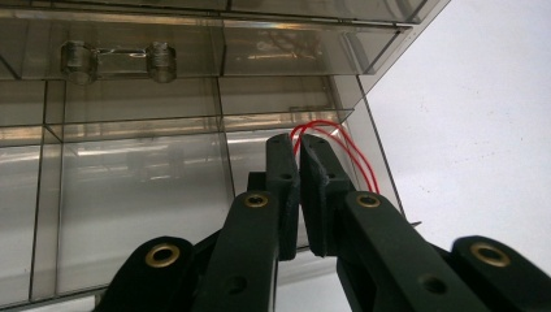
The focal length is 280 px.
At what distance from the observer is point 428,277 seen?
5.2 centimetres

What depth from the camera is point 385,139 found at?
6.96 inches

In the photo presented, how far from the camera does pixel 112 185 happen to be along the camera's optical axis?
0.13 m

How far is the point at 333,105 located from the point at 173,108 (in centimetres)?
9.4

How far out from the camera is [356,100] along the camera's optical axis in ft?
0.50

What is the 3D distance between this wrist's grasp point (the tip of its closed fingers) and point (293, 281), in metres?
0.06

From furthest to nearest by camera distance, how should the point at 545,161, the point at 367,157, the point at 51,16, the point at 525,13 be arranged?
the point at 525,13 → the point at 545,161 → the point at 367,157 → the point at 51,16

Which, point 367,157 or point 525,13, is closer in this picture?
point 367,157

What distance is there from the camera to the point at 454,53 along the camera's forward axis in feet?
0.76

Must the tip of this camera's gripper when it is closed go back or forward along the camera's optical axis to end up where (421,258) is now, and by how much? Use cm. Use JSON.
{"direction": "back", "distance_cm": 5.5}

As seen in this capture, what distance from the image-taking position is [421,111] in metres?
0.20

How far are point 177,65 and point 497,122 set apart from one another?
22.9 cm

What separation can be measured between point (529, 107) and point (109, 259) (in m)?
0.31

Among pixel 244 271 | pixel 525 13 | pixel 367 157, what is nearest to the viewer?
pixel 244 271

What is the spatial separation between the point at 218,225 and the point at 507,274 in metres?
0.11

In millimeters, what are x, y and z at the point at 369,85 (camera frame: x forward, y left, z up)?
(151, -51, 38)

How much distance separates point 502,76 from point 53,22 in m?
0.30

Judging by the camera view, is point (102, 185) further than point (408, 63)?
No

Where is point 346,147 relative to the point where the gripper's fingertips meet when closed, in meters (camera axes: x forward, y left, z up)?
(0.053, -0.031, 0.007)

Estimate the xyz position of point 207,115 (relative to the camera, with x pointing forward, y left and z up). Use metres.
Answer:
(0.154, 0.037, 0.022)

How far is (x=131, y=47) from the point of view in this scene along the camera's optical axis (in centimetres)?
9.5

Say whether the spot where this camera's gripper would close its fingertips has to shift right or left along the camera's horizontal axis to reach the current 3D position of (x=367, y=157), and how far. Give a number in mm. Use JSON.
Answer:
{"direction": "right", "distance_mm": 40}

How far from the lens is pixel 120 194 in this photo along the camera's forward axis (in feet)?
0.42

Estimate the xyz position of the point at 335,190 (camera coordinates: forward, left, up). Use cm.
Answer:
(8.2, -1.8, -1.0)

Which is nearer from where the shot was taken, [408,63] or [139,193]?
[139,193]

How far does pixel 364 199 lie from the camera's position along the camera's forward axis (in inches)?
3.02

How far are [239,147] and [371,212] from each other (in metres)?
0.09
